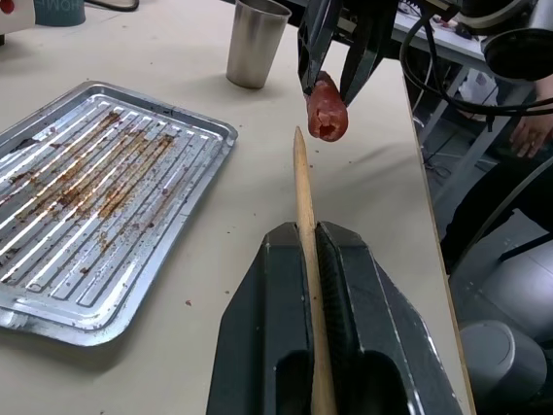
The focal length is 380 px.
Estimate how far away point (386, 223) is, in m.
0.31
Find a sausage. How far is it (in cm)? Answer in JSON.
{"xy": [328, 120], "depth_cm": 17.1}
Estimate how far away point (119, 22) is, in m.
0.49
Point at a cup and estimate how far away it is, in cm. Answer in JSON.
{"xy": [261, 19], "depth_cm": 38.9}
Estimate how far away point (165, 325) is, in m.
0.19
